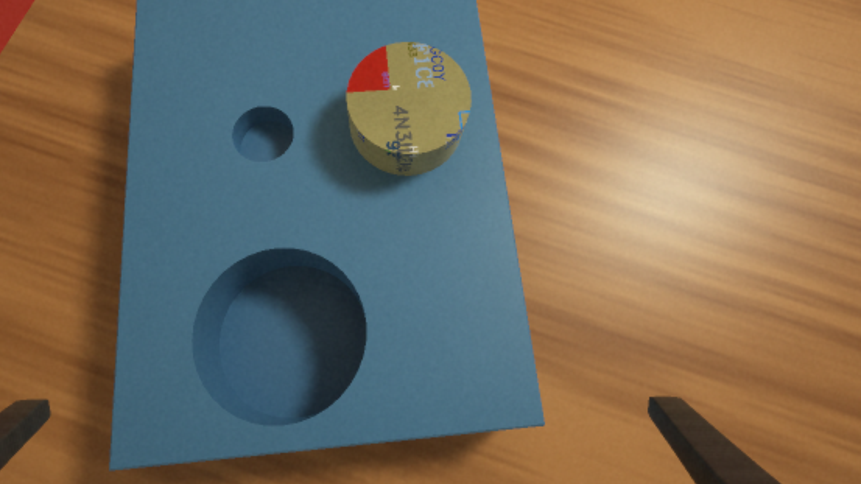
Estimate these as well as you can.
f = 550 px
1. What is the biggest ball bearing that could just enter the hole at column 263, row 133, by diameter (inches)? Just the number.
0.7
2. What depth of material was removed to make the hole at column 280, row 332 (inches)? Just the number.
0.9
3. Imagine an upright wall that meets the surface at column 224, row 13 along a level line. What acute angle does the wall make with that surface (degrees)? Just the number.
90
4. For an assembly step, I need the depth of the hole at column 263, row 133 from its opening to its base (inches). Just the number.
0.4
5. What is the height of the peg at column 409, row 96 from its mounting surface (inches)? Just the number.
0.6
